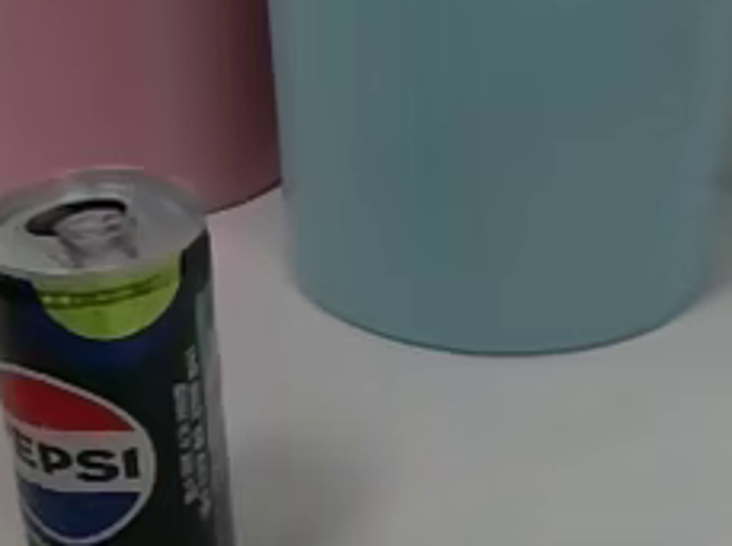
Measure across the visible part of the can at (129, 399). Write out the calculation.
Actual span ≈ 5.0 cm
Opposite edges: (3, 414), (219, 390)
Span in the image = sqrt((219 - 3)^2 + (414 - 390)^2) = 217 px
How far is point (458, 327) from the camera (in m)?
0.403
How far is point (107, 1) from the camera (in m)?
0.461
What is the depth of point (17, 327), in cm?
26.8
